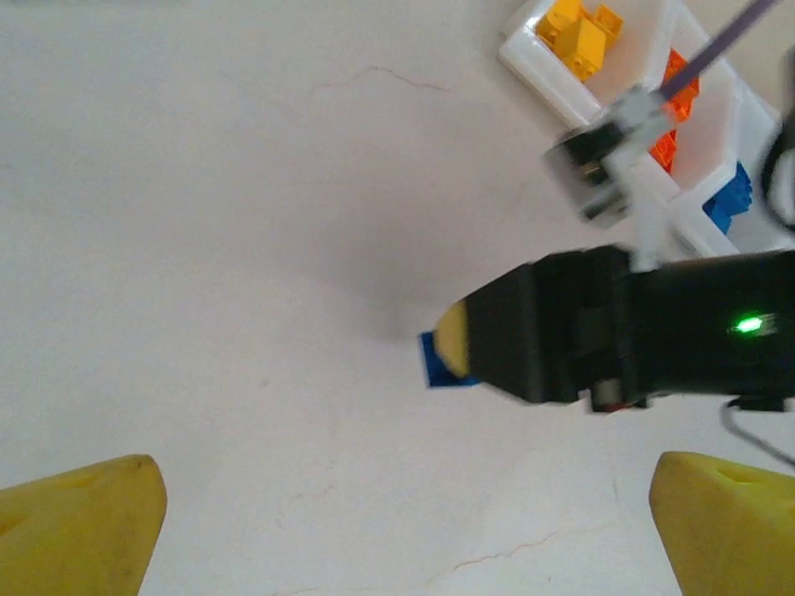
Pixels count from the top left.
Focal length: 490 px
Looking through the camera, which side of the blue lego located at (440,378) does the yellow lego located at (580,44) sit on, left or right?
right

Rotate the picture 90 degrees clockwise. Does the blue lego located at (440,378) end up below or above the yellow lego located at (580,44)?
above

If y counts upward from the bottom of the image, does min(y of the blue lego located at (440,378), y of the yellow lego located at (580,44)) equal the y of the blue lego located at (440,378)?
yes

